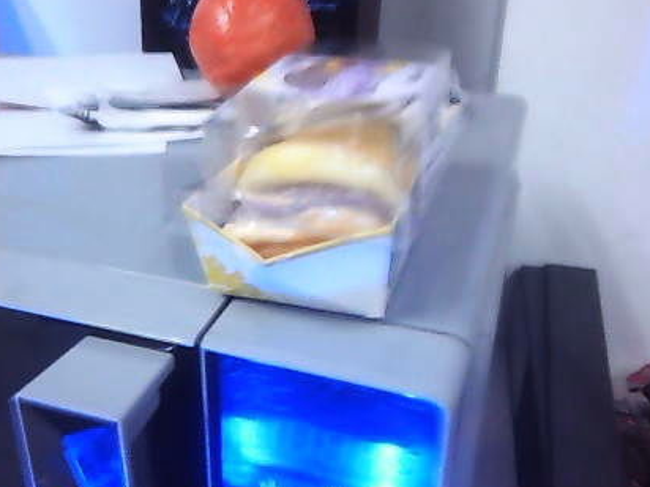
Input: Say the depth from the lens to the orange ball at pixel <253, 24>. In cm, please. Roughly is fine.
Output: roughly 42 centimeters
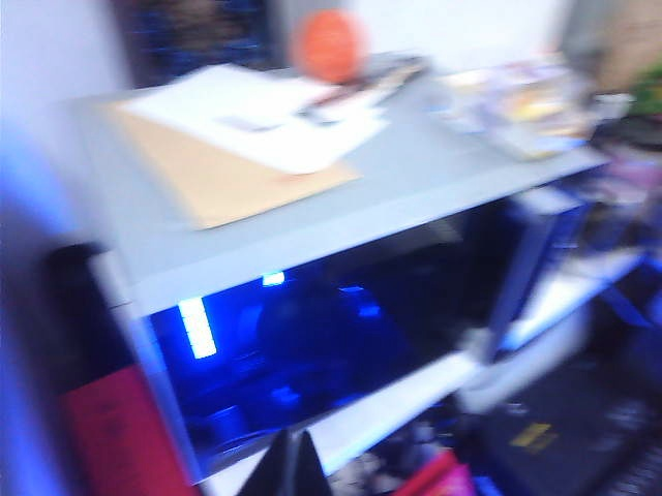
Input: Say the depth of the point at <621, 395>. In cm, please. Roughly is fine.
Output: roughly 83 centimeters
